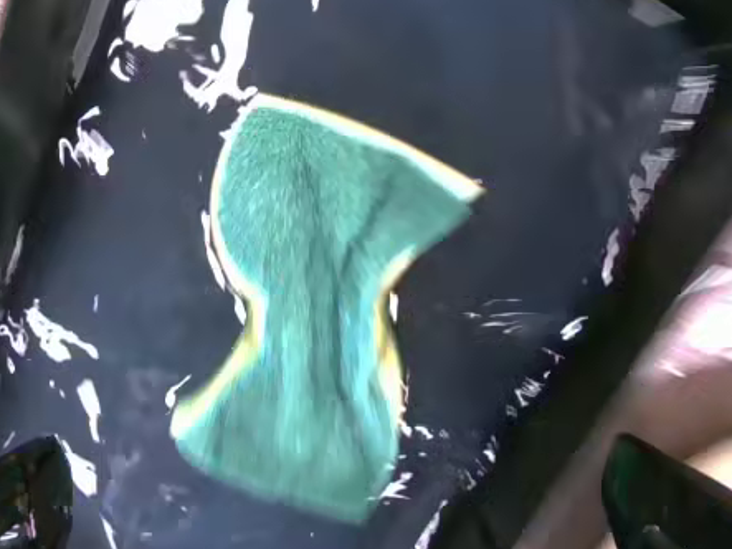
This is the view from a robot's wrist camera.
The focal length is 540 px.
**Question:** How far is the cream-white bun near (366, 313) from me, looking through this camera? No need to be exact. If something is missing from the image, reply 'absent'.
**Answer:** absent

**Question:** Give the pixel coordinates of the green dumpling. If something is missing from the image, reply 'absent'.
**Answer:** absent

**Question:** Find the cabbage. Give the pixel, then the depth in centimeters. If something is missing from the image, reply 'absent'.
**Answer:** absent

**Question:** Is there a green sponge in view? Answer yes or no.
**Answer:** yes

